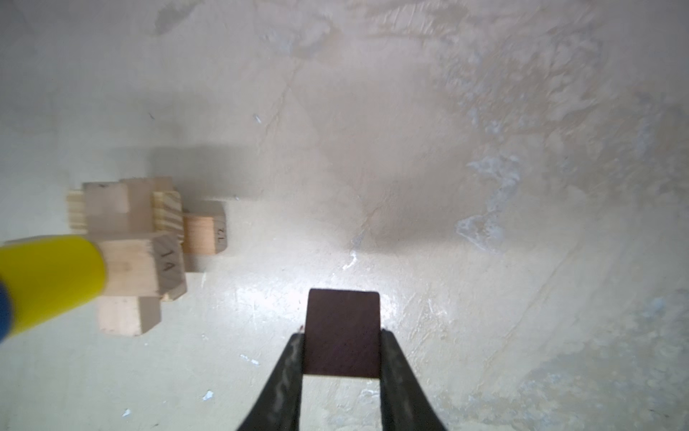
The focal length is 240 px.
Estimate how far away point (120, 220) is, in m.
0.118
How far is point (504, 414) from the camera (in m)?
0.170
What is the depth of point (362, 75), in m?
0.153
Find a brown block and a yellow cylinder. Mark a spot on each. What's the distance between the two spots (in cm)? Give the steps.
Brown block: pixel (343, 313), depth ≈ 9.6 cm
Yellow cylinder: pixel (63, 265), depth ≈ 9.3 cm
Offset across the image ≈ 10.9 cm
Depth offset = 9.6 - 9.3 = 0.3 cm
Distance = √(offset across the image² + depth offset²) = √(10.9² + 0.3²) = 10.9 cm
